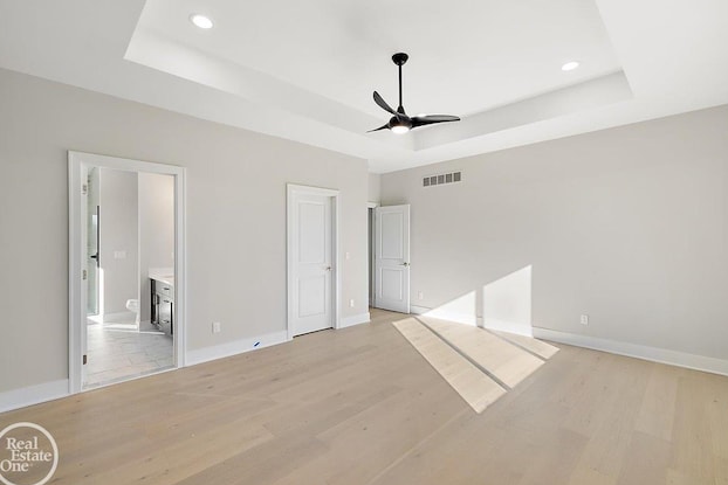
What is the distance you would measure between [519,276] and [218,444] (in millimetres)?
4387

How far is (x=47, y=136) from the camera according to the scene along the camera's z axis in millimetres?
2896

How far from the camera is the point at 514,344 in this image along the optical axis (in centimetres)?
451

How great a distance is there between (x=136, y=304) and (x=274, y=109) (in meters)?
4.13

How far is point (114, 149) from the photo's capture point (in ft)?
10.6

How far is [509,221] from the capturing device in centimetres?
509

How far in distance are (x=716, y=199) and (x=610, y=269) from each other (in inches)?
48.5

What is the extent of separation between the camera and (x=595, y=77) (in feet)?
11.4

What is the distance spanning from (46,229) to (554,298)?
5804 millimetres

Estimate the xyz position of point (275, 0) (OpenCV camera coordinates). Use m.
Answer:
(-0.63, -1.74, 2.36)

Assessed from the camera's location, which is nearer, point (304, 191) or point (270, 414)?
point (270, 414)

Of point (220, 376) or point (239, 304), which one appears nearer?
point (220, 376)

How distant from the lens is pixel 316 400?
2940mm

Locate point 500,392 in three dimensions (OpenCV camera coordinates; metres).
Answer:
(1.28, 1.40, 3.09)

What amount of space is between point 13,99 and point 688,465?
566 centimetres

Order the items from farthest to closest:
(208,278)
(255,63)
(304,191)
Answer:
(304,191), (208,278), (255,63)

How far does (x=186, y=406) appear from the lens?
2.83 meters

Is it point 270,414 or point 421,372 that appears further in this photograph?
point 421,372

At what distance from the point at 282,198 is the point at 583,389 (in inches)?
160

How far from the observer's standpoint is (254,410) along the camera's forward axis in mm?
2762

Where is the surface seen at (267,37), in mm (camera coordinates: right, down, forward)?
(-820, -1742, 2795)

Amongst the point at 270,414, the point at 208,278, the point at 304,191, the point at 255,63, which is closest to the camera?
the point at 270,414

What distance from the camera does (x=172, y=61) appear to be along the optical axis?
112 inches
